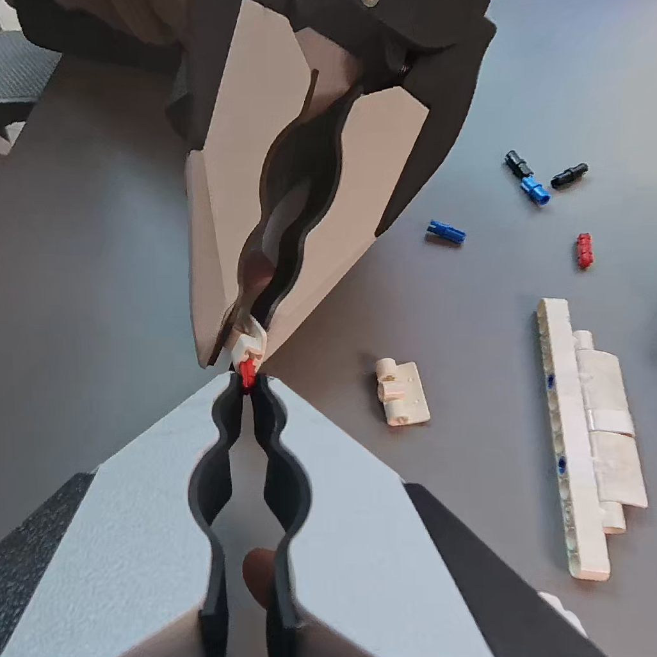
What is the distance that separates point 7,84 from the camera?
0.396 meters

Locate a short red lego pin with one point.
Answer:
[246, 369]

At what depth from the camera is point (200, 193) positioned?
157 millimetres

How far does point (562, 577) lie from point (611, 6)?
12.58 inches

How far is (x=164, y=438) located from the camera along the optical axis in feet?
0.325

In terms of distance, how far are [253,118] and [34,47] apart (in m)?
0.371

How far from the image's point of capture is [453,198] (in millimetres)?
254

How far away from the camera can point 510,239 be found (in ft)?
0.790

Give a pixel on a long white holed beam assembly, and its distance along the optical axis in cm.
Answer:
(584,430), 17.9 cm

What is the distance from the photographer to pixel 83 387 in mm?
185

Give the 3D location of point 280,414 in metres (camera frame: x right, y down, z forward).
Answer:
(-0.012, 0.020, 0.115)

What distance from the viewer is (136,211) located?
24.2 centimetres

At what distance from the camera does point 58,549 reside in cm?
6.9

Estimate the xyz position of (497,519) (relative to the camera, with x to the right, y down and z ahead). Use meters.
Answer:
(0.053, 0.063, 0.166)
